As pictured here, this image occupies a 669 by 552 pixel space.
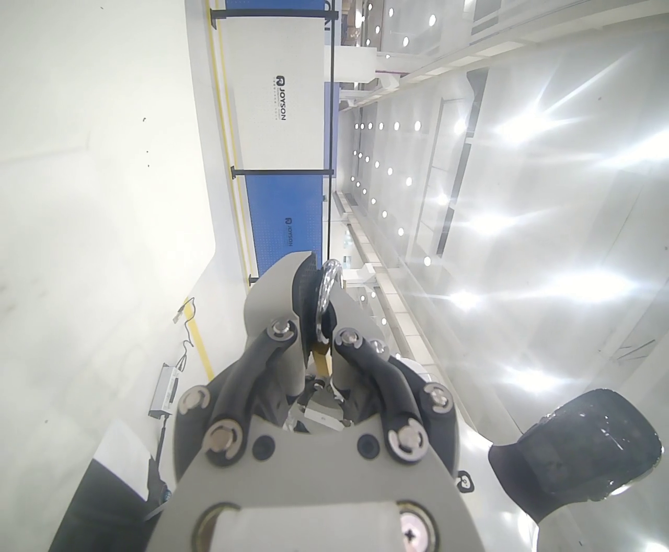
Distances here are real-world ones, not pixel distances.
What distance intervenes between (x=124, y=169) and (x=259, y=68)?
2714mm

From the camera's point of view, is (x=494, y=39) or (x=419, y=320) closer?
(x=494, y=39)

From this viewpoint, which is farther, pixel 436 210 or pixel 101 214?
pixel 436 210

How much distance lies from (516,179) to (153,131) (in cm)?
527.9

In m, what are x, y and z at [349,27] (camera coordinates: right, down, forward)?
(0.605, -6.071, 5.755)

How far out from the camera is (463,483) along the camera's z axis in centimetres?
37.9

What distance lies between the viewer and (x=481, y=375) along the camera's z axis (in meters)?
4.866

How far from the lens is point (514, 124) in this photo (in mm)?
3982

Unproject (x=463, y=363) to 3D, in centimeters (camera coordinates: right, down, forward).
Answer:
(300.3, 189.2, 527.9)

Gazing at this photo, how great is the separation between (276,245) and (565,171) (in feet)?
13.894

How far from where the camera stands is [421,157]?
653.1 cm

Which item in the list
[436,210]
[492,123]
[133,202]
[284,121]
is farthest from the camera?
[436,210]

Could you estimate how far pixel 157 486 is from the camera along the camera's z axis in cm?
78.4

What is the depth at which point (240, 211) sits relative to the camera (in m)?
3.097

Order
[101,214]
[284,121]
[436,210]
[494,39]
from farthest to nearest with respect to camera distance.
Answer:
[436,210], [494,39], [284,121], [101,214]

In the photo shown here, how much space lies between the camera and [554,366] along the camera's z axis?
364.5 cm

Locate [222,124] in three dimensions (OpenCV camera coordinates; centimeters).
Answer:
(-109.1, -161.2, 259.6)

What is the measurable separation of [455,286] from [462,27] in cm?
511.8

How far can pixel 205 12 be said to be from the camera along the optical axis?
2004 millimetres

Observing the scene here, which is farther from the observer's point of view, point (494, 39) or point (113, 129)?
point (494, 39)

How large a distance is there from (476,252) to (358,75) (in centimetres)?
510.1

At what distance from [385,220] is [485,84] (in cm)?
422.7

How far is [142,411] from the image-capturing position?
4.096 feet
